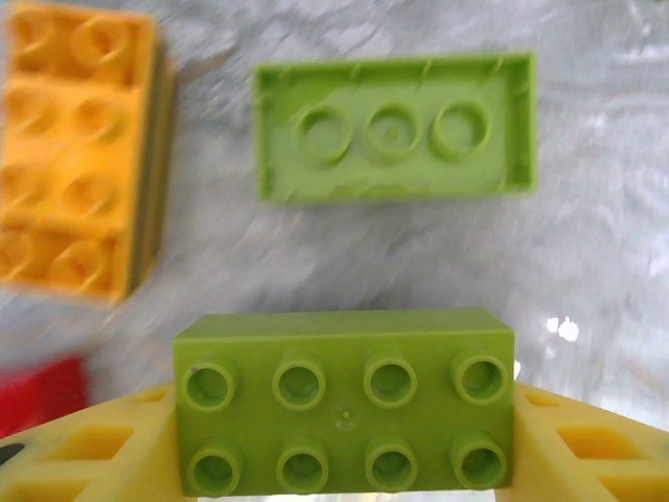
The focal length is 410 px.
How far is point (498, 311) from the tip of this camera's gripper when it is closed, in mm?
47

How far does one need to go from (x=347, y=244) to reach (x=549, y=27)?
75mm

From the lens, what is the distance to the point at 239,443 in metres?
0.075

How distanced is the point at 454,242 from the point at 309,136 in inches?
1.80

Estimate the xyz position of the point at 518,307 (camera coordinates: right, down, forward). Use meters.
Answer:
(0.047, 0.015, 0.108)

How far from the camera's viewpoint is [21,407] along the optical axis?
0.093 metres

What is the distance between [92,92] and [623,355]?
0.473 feet

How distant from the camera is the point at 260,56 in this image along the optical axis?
4.17 inches

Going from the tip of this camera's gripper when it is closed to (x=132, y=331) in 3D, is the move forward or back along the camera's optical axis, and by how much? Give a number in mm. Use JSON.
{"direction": "forward", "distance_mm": 19}

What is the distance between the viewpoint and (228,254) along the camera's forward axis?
0.358 ft

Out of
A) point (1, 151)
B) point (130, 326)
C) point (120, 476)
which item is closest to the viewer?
point (120, 476)

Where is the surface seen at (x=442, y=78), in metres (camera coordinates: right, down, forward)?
(0.023, -0.039, 0.093)

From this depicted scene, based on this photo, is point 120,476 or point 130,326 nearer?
point 120,476

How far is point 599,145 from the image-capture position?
0.104 metres

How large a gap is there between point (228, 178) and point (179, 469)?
0.068 metres

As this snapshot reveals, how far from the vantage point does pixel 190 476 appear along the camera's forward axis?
74 mm

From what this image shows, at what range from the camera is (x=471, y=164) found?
94mm

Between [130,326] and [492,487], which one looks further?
[130,326]

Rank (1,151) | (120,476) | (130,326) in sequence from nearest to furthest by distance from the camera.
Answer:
1. (120,476)
2. (1,151)
3. (130,326)

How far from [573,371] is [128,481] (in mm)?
105

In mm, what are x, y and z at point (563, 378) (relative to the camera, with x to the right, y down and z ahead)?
(60, 34, 108)

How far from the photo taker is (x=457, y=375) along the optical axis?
0.071 m

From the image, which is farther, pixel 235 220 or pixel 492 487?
pixel 235 220

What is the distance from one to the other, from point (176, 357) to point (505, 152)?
83mm

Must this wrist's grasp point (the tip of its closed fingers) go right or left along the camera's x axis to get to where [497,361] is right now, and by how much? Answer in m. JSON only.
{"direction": "right", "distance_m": 0.026}

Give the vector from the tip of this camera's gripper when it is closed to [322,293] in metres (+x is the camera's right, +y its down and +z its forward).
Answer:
(-0.006, -0.024, 0.016)

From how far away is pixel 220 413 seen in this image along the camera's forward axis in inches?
2.95
